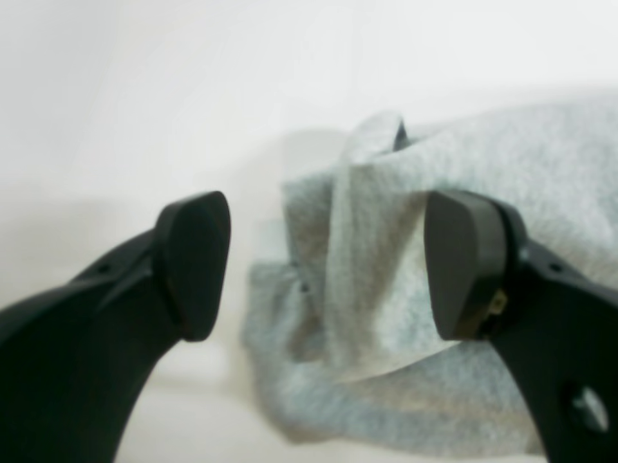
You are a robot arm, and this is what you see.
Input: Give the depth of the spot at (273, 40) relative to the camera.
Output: 7.6 inches
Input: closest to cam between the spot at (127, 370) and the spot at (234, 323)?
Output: The spot at (127, 370)
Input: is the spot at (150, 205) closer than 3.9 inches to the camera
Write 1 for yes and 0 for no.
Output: 0
